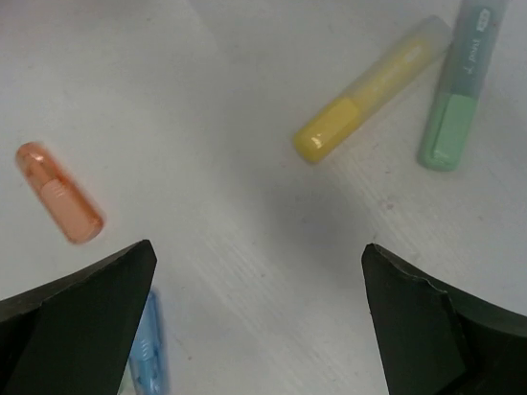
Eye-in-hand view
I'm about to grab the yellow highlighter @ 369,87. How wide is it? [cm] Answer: The yellow highlighter @ 369,87: about 2.3 centimeters.
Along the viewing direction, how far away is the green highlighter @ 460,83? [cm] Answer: Estimated at 22.7 centimeters.
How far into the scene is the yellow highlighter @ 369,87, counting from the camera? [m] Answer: I'd estimate 0.236 meters.
